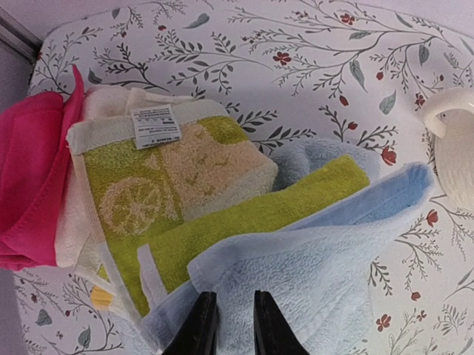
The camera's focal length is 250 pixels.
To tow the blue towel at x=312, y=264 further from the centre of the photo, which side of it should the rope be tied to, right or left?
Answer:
right
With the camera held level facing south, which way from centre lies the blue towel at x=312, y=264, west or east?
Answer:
west
